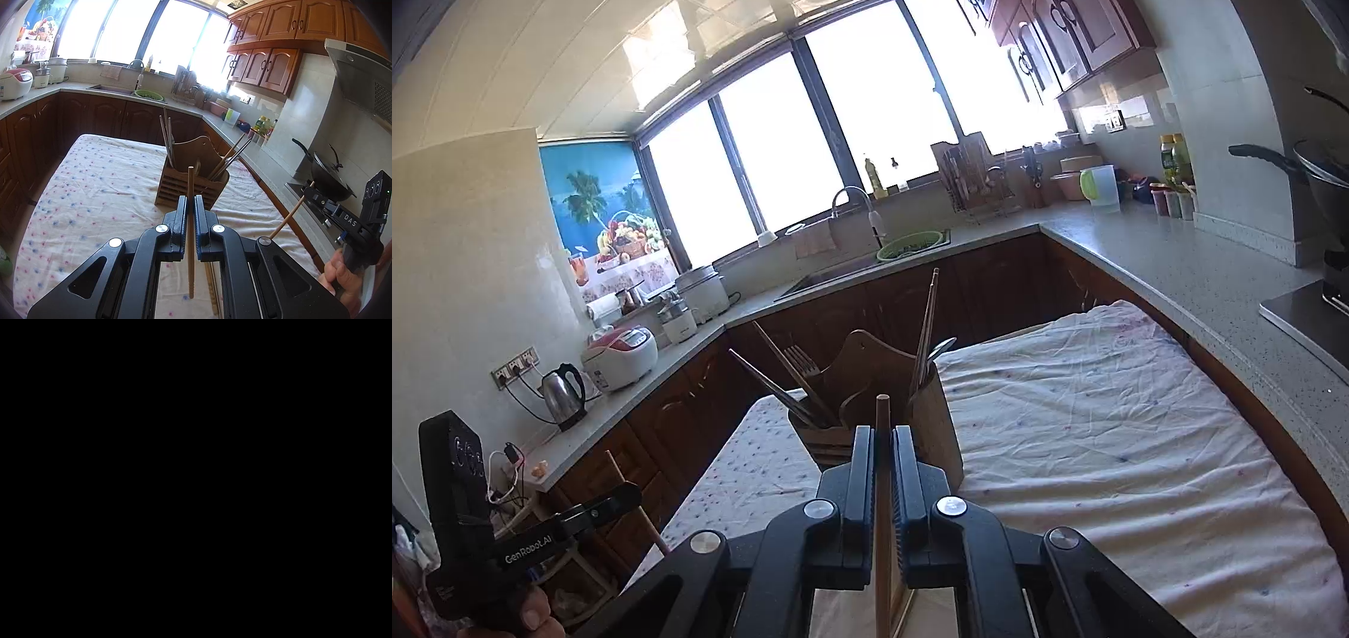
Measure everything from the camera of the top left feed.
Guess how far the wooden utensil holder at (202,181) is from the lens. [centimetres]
32.7 centimetres
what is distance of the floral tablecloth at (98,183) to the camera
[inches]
13.4 inches
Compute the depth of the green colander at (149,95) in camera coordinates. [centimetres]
135.2 centimetres
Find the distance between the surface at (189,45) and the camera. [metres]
1.570 metres
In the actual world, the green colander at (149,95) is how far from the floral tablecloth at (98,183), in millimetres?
1238 millimetres
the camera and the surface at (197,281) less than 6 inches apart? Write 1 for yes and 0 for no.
0
